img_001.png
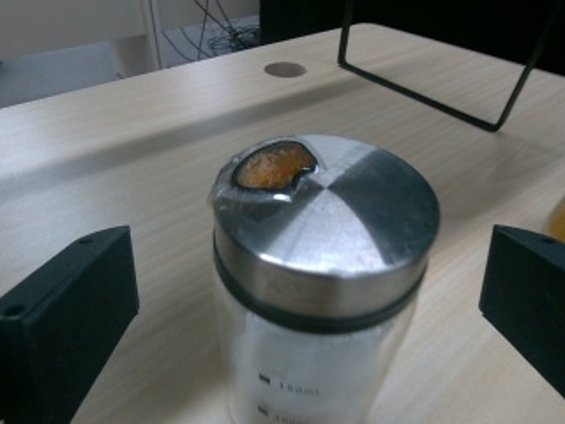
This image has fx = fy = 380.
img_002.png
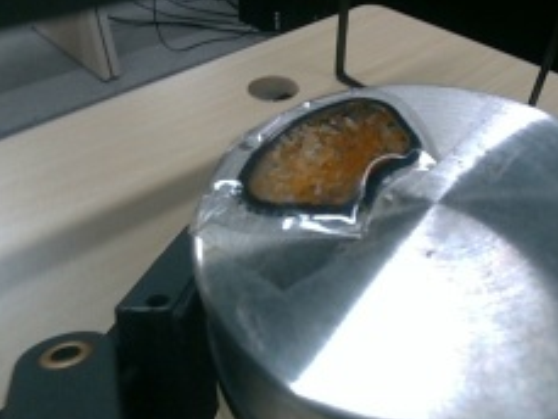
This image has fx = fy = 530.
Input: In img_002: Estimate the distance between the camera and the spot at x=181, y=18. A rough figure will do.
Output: about 218 centimetres
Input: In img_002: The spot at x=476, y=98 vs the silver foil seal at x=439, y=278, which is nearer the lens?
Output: the silver foil seal at x=439, y=278
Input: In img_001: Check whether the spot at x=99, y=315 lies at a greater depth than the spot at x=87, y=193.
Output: no
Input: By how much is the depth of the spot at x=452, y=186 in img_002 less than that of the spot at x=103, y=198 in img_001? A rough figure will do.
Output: 22 centimetres
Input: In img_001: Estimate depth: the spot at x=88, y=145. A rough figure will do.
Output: about 35 centimetres
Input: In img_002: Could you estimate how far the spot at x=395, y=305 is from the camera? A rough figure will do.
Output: about 6 centimetres
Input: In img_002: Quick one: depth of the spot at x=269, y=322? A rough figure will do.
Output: about 6 centimetres
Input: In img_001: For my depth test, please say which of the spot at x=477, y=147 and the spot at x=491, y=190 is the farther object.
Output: the spot at x=477, y=147
